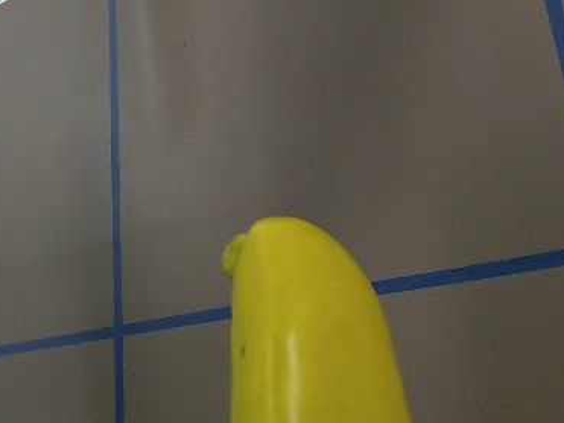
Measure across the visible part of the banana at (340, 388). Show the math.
Real size ≈ 3.9 cm
Opposite edges: (231, 388), (402, 388)
Size in pixels = 402 - 231 = 171 px
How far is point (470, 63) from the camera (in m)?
0.49
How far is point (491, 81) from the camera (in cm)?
47.5
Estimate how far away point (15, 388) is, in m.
0.67
